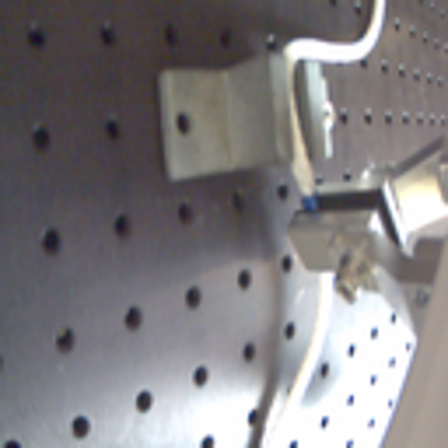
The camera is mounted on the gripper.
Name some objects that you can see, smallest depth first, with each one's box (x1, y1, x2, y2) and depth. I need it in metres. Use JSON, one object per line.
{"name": "silver metal block", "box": [161, 56, 294, 182], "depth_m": 0.135}
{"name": "white cable", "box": [284, 0, 385, 196], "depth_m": 0.163}

